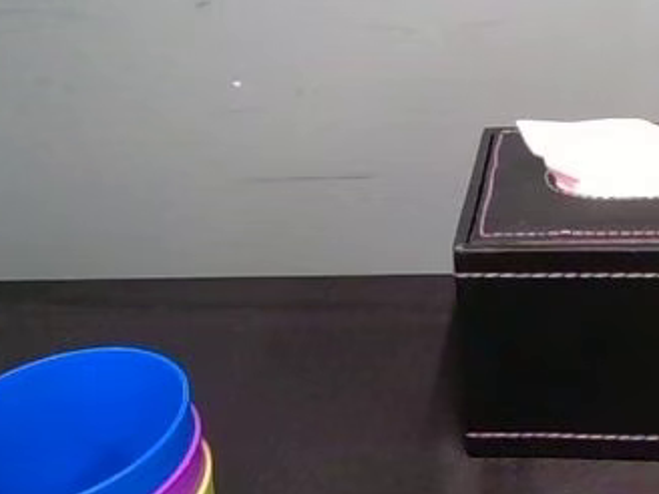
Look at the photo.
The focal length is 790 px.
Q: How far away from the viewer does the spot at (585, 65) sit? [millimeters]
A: 623
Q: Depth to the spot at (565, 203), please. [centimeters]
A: 28.9
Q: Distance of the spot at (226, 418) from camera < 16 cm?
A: no
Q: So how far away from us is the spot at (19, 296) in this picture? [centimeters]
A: 49.4
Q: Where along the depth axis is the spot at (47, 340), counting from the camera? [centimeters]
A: 44.5
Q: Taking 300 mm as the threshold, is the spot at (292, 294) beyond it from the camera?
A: yes
